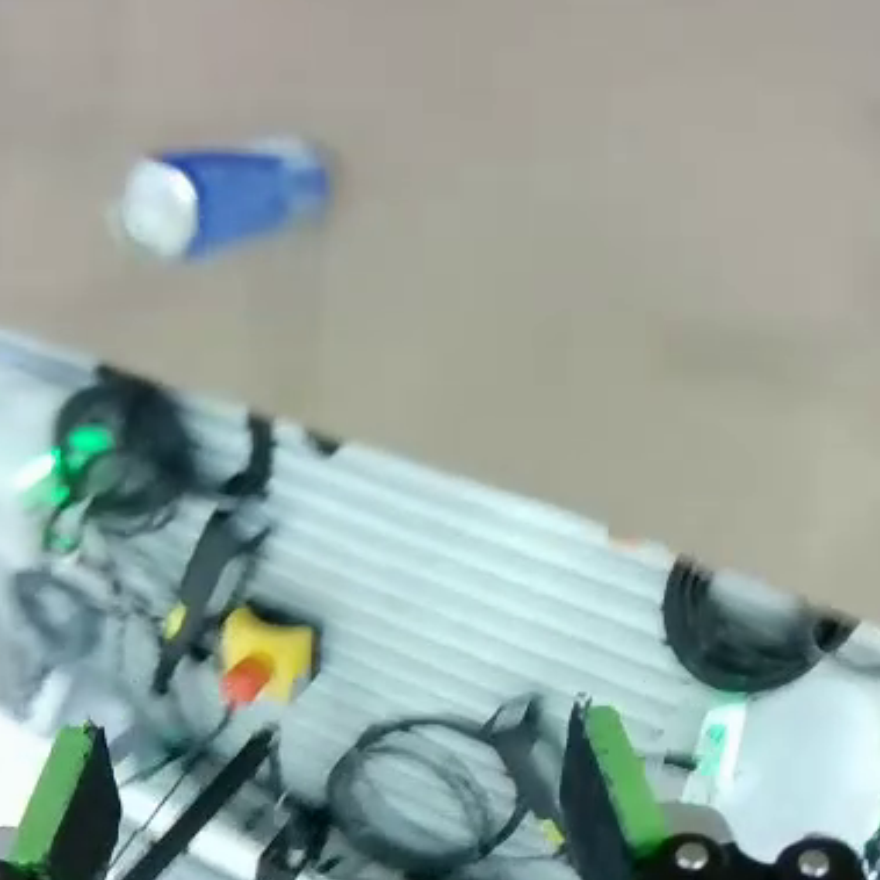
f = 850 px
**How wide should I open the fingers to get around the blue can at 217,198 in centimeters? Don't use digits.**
Five centimetres

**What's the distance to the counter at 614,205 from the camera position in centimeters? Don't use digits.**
Forty centimetres

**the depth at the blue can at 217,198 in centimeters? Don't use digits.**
Thirty-six centimetres

